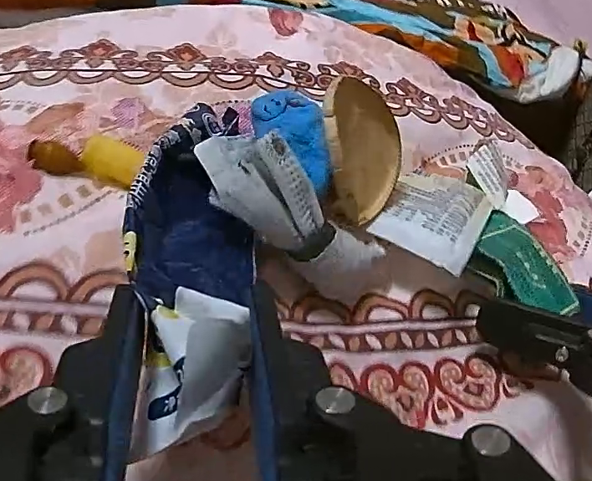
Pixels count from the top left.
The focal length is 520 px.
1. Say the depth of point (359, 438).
7.6 cm or so.
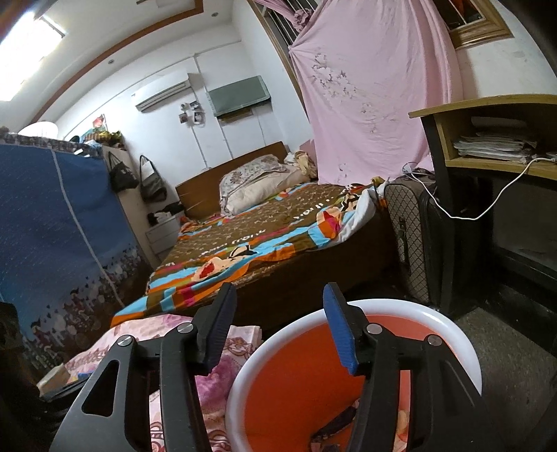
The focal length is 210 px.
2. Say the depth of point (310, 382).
26.1 cm or so.
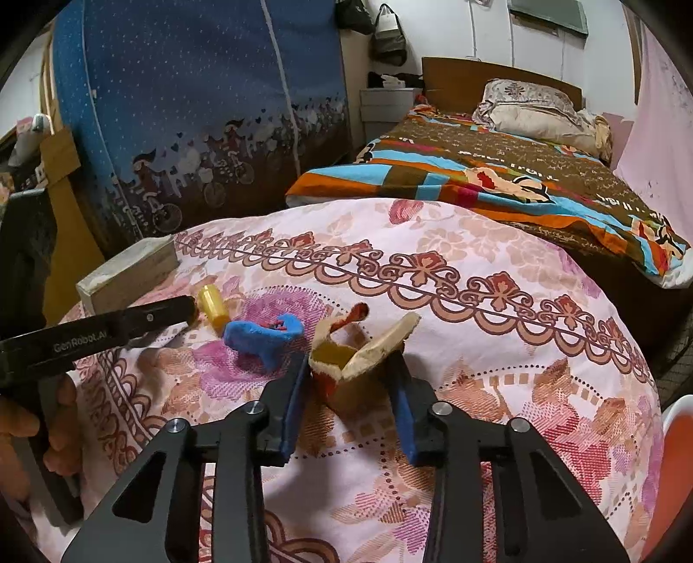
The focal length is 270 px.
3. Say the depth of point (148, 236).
62.4 cm or so.
